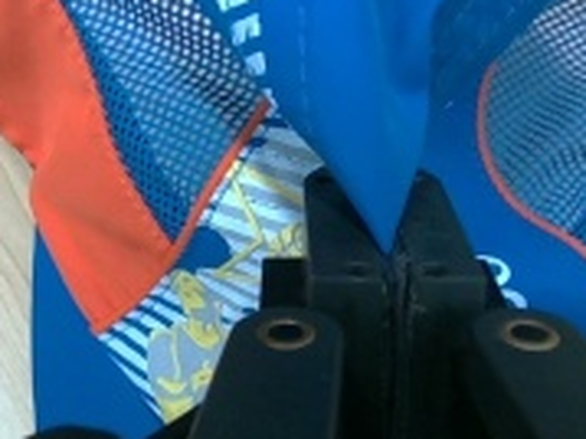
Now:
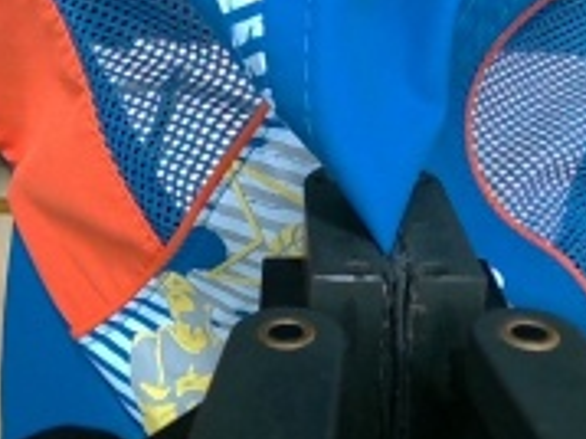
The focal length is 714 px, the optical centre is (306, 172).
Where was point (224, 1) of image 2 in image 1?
moved
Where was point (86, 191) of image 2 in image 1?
moved
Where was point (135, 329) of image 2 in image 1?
moved
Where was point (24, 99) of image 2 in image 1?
moved
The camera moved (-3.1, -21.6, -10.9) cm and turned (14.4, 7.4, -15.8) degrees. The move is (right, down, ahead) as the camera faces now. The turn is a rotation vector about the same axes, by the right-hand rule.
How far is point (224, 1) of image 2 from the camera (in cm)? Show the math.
Same point in image 1: it moved, so can't triangulate
Depth ≈ 9.6 cm
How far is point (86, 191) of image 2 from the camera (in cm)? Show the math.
Same point in image 1: it moved, so can't triangulate
Depth ≈ 13.8 cm
